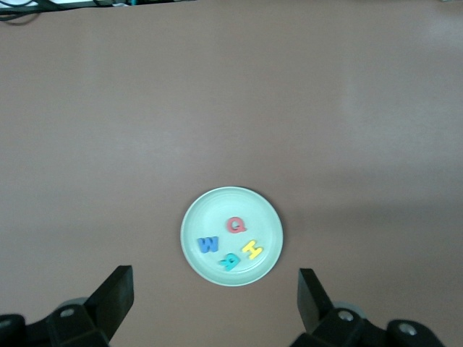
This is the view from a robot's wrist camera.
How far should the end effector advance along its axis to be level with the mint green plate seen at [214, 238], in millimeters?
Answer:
400 mm.
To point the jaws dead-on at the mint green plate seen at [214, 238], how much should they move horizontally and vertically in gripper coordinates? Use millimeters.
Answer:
Left 30 mm and down 100 mm.
